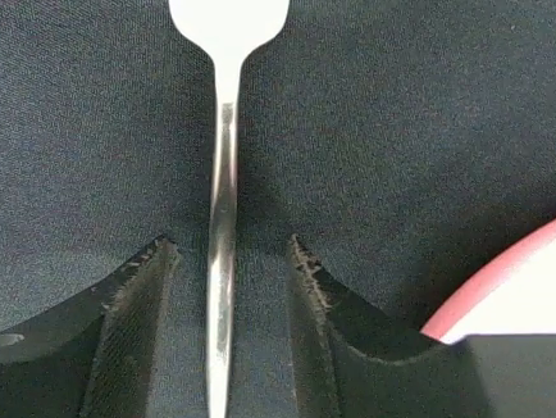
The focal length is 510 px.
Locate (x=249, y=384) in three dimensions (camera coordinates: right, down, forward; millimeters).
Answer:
(-10, 60, 176)

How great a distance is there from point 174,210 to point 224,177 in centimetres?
1.8

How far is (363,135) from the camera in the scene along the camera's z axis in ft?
0.42

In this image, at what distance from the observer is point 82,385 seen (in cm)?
6.9

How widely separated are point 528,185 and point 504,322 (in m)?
0.05

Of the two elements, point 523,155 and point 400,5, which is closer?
point 400,5

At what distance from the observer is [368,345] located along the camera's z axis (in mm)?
74

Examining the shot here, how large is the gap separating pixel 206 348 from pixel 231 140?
0.07 metres

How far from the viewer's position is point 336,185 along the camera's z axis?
135 millimetres

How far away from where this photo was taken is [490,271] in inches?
5.55

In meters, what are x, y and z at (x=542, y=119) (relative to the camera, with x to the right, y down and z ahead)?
(0.066, -0.022, 0.129)

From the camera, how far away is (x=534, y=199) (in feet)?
0.47

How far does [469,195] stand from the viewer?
0.14 meters

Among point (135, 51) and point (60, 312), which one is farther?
point (135, 51)

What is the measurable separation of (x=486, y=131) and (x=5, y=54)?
0.12 metres

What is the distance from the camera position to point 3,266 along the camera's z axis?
138 millimetres

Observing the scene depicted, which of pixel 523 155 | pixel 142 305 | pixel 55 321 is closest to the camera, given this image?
pixel 55 321
